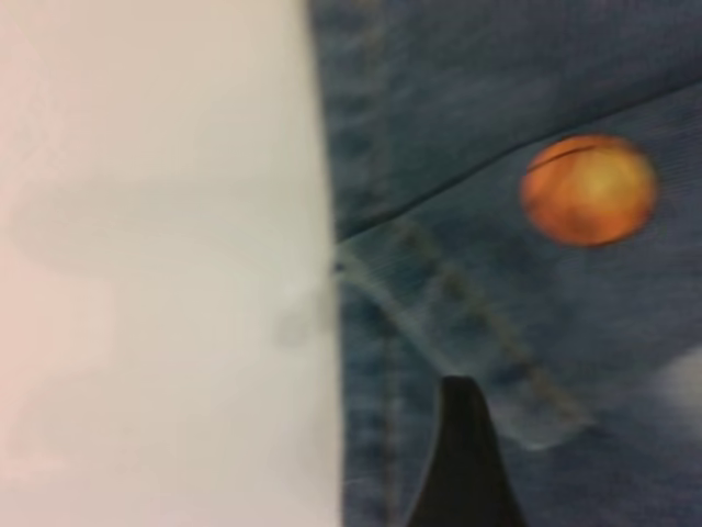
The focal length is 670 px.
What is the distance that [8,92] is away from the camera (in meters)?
0.215

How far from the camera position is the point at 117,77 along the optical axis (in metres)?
0.207

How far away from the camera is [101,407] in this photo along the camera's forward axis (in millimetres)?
222

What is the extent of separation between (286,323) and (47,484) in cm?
10.3

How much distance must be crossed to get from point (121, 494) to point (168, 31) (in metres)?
0.149

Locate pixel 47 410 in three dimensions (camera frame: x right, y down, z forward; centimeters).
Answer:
(-10.3, 4.7, 22.6)

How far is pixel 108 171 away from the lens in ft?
0.694

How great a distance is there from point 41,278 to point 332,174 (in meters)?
0.103

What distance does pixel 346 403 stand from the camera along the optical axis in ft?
0.686

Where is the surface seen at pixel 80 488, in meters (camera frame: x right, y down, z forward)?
(-0.093, 0.073, 0.228)

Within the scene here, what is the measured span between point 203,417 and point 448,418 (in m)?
0.128

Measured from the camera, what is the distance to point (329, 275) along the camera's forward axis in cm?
20.4

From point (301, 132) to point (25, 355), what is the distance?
0.119m

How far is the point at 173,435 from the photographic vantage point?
0.218 metres

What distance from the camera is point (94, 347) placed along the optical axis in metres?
0.220

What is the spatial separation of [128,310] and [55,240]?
3.3 cm

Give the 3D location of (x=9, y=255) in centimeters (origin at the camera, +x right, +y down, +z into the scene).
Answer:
(-11.4, -0.5, 22.2)

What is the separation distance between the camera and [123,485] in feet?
0.736
